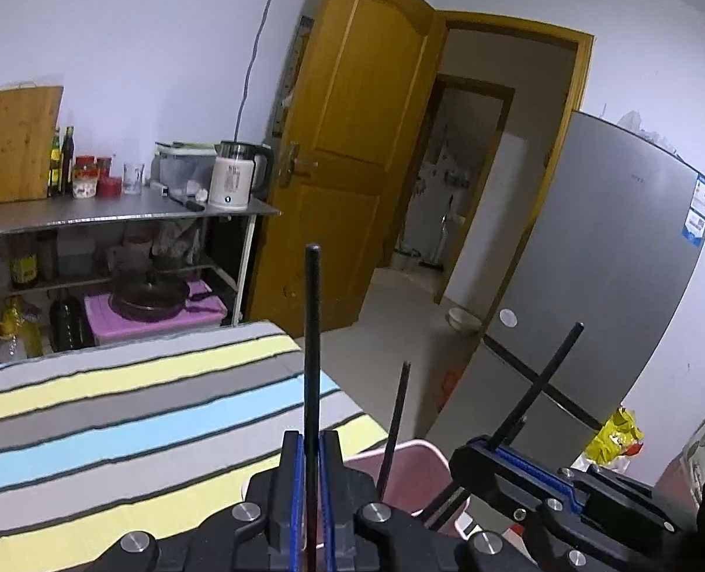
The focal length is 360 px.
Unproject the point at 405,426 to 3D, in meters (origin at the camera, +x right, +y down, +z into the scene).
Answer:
(0.245, 0.619, 1.502)

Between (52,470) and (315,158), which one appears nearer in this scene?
(52,470)

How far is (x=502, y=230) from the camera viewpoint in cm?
265.9

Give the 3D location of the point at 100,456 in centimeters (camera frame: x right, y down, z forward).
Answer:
(-25.4, 16.3, 26.5)

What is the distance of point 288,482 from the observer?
82mm

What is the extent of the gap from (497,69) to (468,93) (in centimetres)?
44.4

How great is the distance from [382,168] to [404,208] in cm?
168.8

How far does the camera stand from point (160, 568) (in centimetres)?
4.8

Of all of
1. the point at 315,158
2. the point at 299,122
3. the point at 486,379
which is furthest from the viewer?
the point at 315,158

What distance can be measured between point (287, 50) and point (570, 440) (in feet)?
6.30

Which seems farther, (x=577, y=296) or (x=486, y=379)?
(x=486, y=379)

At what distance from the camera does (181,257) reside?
1.41 metres

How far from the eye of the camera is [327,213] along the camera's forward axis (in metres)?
1.64

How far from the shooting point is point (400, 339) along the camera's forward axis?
2251 mm

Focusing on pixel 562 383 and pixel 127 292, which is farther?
pixel 127 292

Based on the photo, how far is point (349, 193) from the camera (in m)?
1.68

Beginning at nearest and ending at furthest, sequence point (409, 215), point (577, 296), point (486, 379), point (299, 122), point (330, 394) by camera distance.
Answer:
1. point (330, 394)
2. point (577, 296)
3. point (486, 379)
4. point (299, 122)
5. point (409, 215)

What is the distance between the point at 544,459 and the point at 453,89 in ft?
10.27

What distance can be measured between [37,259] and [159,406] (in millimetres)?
1123

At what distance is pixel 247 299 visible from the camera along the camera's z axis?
5.115 feet

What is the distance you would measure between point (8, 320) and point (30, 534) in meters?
1.23

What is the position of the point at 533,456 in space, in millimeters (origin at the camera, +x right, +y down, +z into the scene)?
(587, 500, 931)

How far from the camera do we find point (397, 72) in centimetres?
150.4
